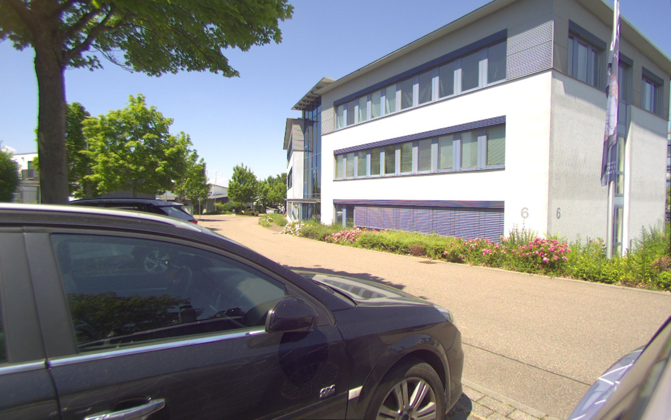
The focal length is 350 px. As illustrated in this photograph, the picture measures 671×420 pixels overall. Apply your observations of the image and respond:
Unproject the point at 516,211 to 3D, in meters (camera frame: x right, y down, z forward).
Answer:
(7.01, 0.21, 13.09)

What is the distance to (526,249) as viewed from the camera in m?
9.22

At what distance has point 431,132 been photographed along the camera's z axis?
16.5 meters

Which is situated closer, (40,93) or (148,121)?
(40,93)

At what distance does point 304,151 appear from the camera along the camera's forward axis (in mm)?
32623

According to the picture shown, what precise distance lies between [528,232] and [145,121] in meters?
23.4

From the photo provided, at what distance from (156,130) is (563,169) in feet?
74.1

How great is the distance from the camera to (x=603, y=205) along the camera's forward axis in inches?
567

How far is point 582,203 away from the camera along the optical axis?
43.9ft

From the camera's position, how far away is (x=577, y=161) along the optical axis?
1309 cm

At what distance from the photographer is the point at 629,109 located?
16169 millimetres

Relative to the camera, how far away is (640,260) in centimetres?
779

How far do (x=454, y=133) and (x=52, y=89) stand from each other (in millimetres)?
14519

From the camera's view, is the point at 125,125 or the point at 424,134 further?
the point at 125,125

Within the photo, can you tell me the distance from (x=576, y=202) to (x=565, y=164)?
5.40 ft

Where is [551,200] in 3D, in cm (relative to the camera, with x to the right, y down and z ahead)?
(767, -19, 1208)

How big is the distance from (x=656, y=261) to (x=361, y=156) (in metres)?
15.4

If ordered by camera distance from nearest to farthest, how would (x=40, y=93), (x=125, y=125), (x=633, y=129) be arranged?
(x=40, y=93) → (x=633, y=129) → (x=125, y=125)

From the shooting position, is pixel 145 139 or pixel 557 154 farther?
pixel 145 139

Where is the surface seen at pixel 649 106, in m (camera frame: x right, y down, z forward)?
(15.70, -4.70, 17.10)

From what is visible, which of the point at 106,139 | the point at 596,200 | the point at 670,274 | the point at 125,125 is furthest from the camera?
the point at 106,139

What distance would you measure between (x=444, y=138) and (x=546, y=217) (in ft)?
19.0

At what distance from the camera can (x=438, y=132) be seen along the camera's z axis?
16202mm
